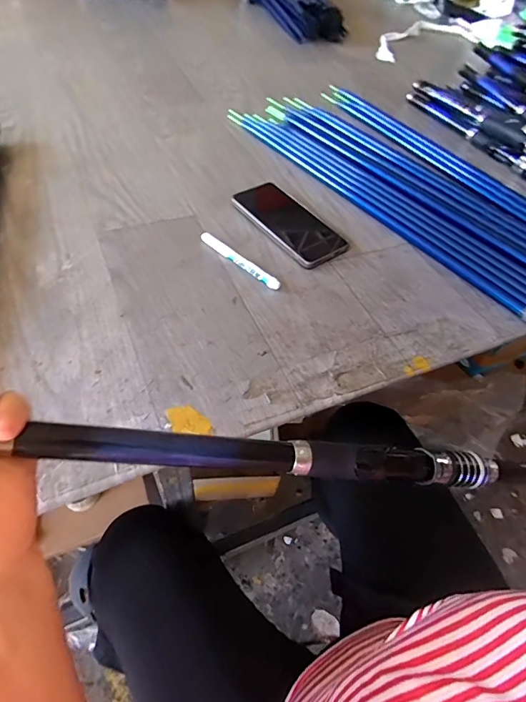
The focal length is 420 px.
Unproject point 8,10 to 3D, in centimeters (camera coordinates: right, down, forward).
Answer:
(-57.8, -77.5, 95.1)

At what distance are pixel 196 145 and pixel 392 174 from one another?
1.022ft

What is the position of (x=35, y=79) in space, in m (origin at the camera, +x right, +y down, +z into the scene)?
(-0.403, -0.480, 0.741)

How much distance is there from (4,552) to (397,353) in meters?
0.365

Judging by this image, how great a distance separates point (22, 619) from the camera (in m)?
0.198

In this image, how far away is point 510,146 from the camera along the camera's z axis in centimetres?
70.5

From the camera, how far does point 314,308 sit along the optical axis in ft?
1.520

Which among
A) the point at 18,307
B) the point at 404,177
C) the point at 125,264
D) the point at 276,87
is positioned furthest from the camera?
the point at 276,87

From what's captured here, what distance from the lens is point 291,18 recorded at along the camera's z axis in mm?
1023

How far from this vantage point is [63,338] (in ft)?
1.347

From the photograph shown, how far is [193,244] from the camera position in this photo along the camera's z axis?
51.3 centimetres

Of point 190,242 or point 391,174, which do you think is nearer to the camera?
point 190,242

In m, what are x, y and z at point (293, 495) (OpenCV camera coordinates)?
(0.080, 0.381, 1.101)

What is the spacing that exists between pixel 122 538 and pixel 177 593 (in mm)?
89

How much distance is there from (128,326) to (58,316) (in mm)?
72

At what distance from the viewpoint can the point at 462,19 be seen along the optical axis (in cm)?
122.4

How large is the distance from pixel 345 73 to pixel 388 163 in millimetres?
400

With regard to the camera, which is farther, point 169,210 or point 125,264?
point 169,210

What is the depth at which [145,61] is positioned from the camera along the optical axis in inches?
32.45

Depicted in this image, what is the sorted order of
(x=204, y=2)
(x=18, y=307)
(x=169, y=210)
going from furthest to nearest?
(x=204, y=2)
(x=169, y=210)
(x=18, y=307)

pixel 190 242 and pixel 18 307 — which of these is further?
pixel 190 242

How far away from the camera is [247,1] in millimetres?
1167

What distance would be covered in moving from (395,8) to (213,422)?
5.257 feet
